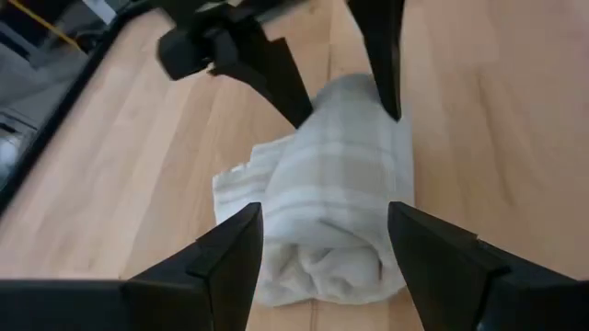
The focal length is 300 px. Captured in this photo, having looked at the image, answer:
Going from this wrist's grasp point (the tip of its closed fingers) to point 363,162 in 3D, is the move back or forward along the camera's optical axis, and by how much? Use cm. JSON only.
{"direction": "forward", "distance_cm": 4.8}

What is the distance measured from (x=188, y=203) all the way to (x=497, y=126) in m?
0.26

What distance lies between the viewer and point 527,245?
161mm

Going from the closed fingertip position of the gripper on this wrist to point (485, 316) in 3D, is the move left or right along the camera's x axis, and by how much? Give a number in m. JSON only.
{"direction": "right", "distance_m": 0.027}

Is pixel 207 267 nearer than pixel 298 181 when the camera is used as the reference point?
Yes

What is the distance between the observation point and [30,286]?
3.6 cm

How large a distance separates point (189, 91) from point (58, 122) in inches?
12.43

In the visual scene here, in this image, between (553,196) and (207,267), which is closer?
(207,267)

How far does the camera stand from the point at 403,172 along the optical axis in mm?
165

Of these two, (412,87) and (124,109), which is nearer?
(412,87)

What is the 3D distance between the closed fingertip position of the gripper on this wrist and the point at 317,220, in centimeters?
3.7

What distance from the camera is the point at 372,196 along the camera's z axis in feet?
0.48

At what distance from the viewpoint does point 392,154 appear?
0.17 metres

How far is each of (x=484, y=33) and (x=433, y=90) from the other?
2.77 inches

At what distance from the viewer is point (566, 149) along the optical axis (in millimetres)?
178

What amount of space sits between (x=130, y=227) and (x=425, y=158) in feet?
0.94

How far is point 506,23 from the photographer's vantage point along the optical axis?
24.5 centimetres

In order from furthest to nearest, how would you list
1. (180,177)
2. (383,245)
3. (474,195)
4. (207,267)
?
(180,177) > (474,195) > (383,245) > (207,267)

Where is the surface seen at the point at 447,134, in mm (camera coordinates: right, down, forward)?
(109, -25, 214)

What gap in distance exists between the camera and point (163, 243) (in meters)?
0.27

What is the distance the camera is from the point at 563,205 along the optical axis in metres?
0.16

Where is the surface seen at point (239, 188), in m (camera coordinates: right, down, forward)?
(-0.050, 0.016, 0.261)

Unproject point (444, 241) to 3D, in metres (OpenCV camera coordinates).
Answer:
(0.036, 0.018, 0.072)

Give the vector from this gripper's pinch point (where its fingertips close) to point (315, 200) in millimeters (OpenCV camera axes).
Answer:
(-1, -3, 39)

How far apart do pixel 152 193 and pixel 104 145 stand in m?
0.16

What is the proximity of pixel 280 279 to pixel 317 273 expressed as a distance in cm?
2.6

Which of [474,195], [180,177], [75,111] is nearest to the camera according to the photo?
[474,195]
